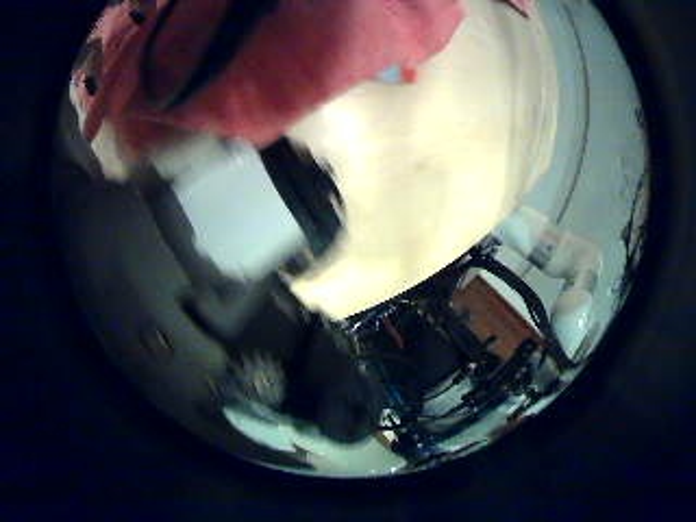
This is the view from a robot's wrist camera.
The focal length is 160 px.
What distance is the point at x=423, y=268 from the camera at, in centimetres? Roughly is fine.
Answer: 15 centimetres.
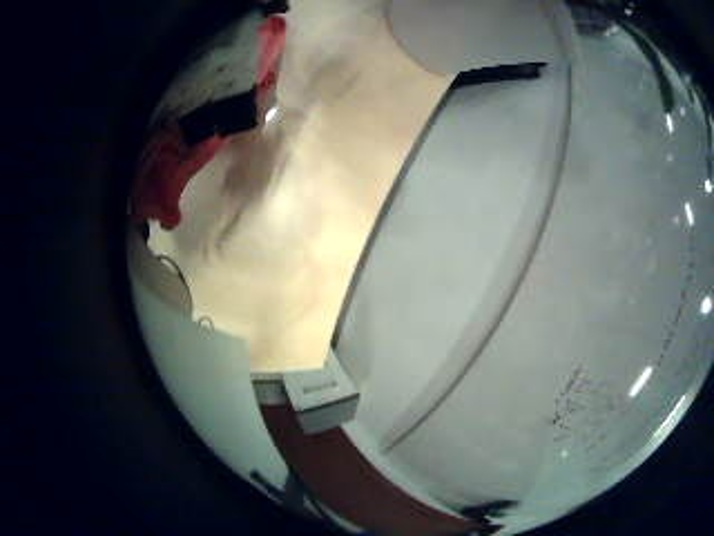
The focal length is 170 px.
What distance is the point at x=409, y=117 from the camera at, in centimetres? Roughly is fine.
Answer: 20 centimetres.
